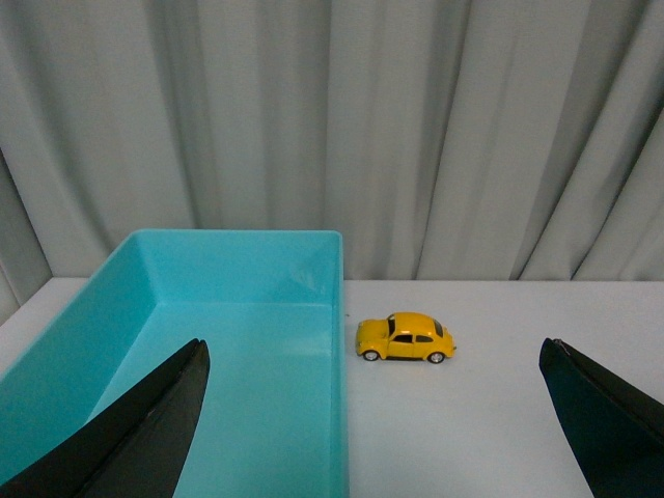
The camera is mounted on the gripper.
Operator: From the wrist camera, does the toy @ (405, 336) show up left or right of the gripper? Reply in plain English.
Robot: Easy: right.
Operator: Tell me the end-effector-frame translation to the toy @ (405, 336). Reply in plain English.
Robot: Shift 6.7 cm to the right, 21.8 cm down and 25.1 cm forward.
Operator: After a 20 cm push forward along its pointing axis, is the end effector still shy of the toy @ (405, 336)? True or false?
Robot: True.
